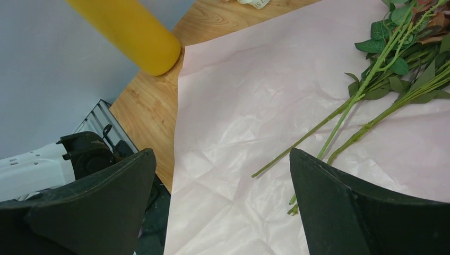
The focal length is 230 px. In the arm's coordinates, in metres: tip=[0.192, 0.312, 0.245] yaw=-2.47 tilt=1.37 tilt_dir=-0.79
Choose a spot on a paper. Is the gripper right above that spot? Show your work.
Paper: at (263, 82)
Where the gripper would land: (291, 201)
Gap right in the picture ≈ -0.023 m
Gap up in the picture ≈ 0.219 m
Picture right, in the arm's axes = (cos(yaw), sin(yaw)) = (cos(-2.47), sin(-2.47)) = (-0.783, -0.622)
Picture up, in the arm's axes = (-sin(yaw), cos(yaw)) = (0.622, -0.783)
Move = gap right × picture right + gap up × picture up = -0.023 × (-0.783, -0.622) + 0.219 × (0.622, -0.783) = (0.154, -0.157) m
Goal = tip + move = (0.192, 0.312) + (0.154, -0.157) = (0.346, 0.155) m
Distance to move = √(0.154² + (-0.157)²) = 0.220 m
Lined up (within 0.02 m)? 0.220 ≥ 0.02, so no
